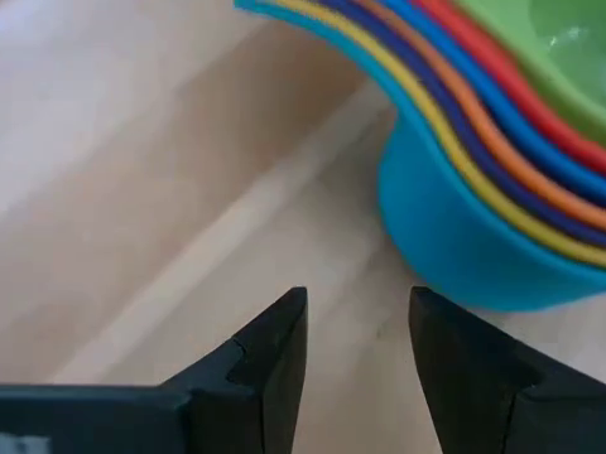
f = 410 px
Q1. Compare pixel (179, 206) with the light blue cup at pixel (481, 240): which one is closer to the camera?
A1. light blue cup at pixel (481, 240)

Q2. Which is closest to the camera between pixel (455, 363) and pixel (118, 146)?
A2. pixel (455, 363)

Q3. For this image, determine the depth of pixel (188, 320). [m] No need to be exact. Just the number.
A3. 0.12

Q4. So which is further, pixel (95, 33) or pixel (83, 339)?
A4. pixel (95, 33)

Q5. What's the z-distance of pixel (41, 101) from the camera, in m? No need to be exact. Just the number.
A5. 0.14

